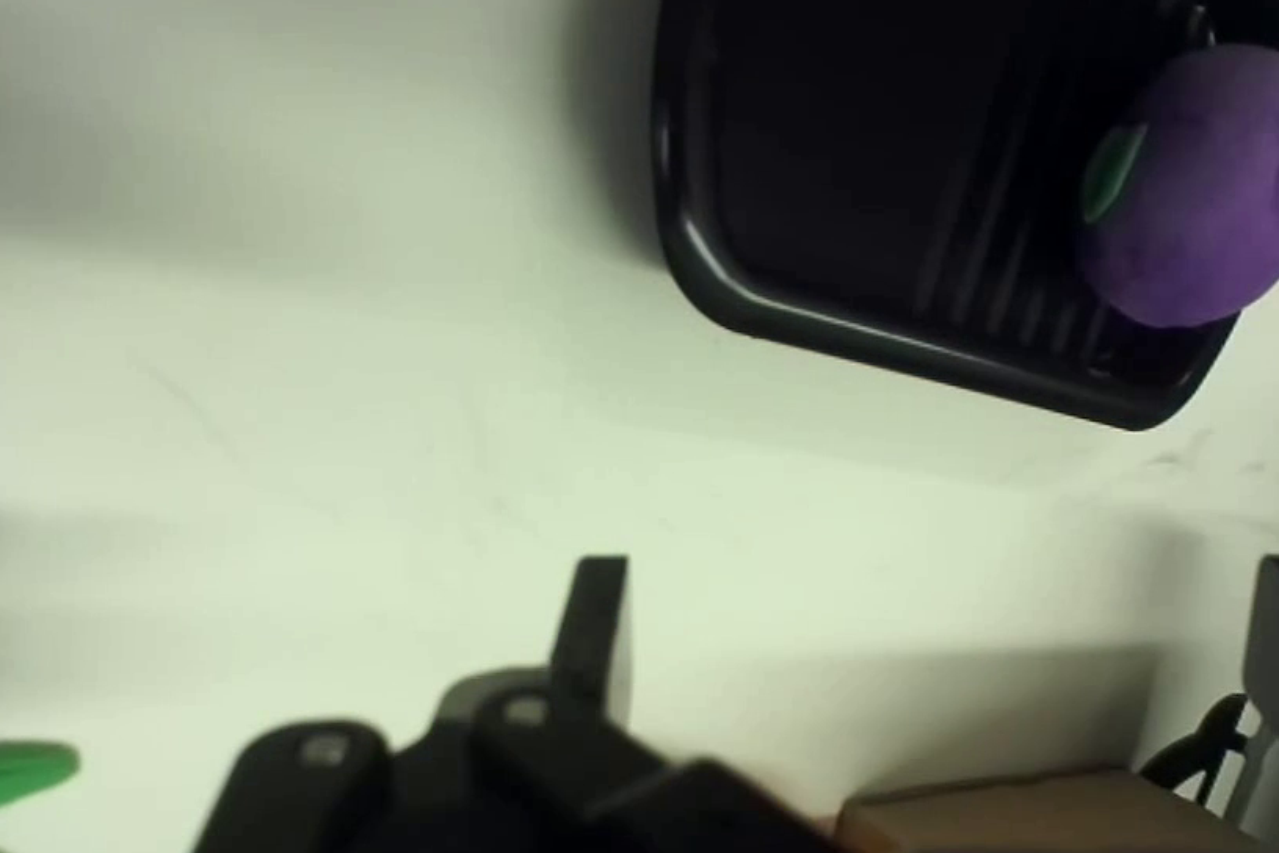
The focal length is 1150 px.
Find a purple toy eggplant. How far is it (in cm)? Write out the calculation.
Location: (1201, 187)
Edge pixels: (1200, 49), (1200, 328)
Span in pixels = 328 - 49 = 279 px
Real span ≈ 8.1 cm
Depth = focal length × real span / span in pixels = 1150 × 8.1 / 279 = 33.4 cm
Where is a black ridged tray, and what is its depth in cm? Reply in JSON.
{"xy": [836, 306], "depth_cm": 28.1}
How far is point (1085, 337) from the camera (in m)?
0.37
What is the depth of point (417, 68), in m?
0.23
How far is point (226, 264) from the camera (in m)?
0.22
